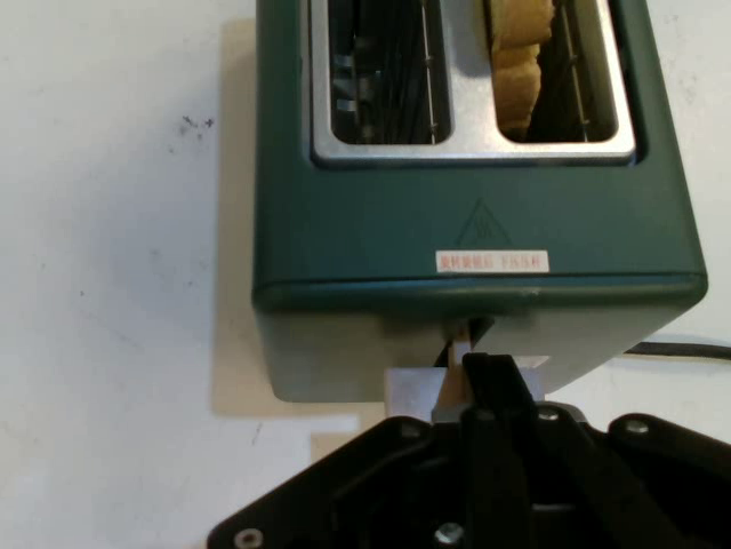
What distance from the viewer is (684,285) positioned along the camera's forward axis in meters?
0.189

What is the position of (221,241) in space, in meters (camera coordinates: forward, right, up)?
(0.353, -0.074, 0.016)

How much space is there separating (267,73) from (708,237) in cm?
26.9

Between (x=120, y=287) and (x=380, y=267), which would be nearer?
(x=380, y=267)

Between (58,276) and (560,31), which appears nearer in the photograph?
(560,31)

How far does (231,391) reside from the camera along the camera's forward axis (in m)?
0.327

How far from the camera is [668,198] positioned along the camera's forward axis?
0.644 feet

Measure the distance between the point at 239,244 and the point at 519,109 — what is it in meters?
0.182

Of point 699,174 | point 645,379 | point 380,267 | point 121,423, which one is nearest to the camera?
point 380,267

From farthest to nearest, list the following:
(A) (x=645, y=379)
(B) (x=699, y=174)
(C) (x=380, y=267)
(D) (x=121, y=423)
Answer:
(B) (x=699, y=174)
(A) (x=645, y=379)
(D) (x=121, y=423)
(C) (x=380, y=267)

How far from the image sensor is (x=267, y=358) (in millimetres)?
241

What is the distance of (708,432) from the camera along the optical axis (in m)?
0.333

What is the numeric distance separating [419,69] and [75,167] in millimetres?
213

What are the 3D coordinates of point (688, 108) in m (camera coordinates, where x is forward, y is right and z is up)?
(0.396, 0.183, 0.094)

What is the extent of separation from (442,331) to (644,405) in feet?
0.587

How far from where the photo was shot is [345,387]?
0.930ft

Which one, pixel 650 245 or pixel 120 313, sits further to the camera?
pixel 120 313

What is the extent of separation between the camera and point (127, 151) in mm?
368

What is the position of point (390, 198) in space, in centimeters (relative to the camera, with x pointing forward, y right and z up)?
(19.0, 0.7, 2.1)

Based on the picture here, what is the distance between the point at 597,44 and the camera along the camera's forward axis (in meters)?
0.215

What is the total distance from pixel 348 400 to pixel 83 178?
181 millimetres

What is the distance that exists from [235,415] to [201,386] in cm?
2.2

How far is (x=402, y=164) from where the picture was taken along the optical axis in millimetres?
194
